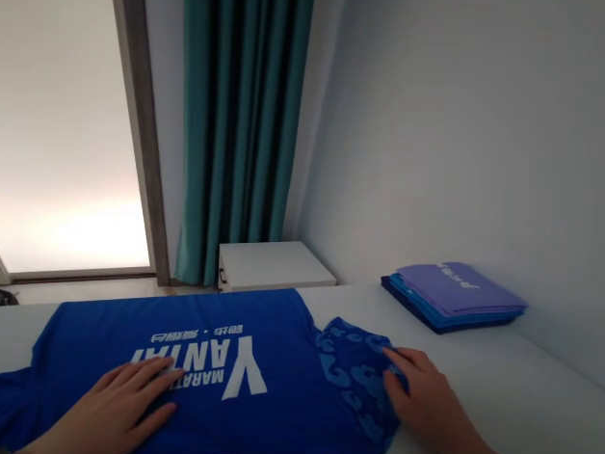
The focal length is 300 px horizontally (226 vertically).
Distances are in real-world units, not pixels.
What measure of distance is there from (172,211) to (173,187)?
16.0 cm

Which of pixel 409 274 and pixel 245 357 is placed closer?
pixel 245 357

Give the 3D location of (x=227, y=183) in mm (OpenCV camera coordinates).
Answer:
(-330, -252, 1279)

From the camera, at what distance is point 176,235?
1.41m

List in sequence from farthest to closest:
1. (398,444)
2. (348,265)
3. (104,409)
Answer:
(348,265) > (398,444) > (104,409)

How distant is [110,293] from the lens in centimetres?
164.3

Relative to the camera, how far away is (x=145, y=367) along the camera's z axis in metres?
0.36

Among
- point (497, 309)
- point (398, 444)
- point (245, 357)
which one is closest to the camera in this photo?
point (398, 444)

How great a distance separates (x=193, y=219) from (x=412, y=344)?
1073 mm

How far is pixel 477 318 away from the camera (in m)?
0.58

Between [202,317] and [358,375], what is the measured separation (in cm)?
27.1

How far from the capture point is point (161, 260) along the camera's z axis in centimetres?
154.9

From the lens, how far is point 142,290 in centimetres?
177.9

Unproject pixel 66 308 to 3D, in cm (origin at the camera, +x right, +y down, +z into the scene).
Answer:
(-42.0, 19.3, 47.7)

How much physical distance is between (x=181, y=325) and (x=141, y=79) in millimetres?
1153

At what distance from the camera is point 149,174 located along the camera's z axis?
1.27 metres

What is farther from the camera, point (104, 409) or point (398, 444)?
point (398, 444)

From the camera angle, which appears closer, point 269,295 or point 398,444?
point 398,444

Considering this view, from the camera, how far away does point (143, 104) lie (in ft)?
3.56

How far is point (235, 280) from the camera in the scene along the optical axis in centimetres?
128.2

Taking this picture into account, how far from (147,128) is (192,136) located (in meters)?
0.21

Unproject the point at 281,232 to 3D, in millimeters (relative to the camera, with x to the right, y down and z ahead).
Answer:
(-114, 39, 1514)

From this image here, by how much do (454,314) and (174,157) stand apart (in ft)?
3.78
